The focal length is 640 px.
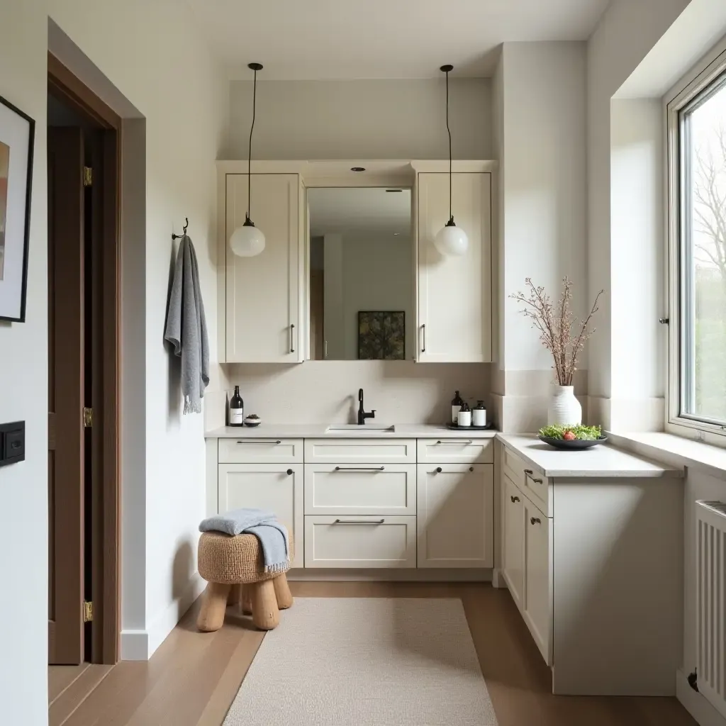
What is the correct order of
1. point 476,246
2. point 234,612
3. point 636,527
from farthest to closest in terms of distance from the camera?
point 476,246 → point 234,612 → point 636,527

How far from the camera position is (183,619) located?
9.87 feet

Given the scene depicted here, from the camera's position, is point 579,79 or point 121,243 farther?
point 579,79

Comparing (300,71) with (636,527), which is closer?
(636,527)

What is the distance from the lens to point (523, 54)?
3.52m

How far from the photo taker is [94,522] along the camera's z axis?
2.57 m

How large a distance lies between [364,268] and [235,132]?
1.16 m

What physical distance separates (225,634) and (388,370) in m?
1.77

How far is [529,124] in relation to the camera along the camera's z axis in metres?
3.52

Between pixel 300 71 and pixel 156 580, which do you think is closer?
pixel 156 580

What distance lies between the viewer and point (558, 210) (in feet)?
11.5

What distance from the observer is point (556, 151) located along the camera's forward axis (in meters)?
3.51

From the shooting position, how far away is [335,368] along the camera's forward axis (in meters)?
3.95

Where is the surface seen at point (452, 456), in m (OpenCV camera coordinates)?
(0.48, 0.51, 3.46)

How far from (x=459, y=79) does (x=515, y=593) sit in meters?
2.94

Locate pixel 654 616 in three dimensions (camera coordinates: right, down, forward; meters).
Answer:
(1.04, 0.90, 2.29)

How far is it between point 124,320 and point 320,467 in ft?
4.47

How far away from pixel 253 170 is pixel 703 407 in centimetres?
262

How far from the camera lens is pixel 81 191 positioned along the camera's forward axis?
8.22 ft

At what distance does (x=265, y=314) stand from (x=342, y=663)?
75.9 inches

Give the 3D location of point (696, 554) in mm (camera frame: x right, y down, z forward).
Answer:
(1069, 615, 2061)

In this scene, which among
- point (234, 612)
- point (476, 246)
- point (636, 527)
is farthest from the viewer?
point (476, 246)

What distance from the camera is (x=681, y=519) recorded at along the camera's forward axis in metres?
2.29
